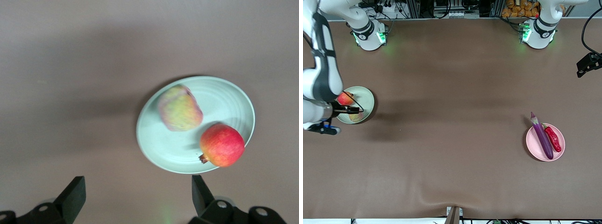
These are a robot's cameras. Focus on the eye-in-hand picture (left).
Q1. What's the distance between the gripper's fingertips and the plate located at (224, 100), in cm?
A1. Close to 24.4 centimeters.

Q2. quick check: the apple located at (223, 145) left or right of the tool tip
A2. Right, I think.

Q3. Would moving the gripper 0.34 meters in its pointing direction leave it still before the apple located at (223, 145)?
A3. No.

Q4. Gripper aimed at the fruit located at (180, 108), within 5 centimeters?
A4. No.

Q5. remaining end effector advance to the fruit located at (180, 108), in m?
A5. 0.109 meters from the fingertips.

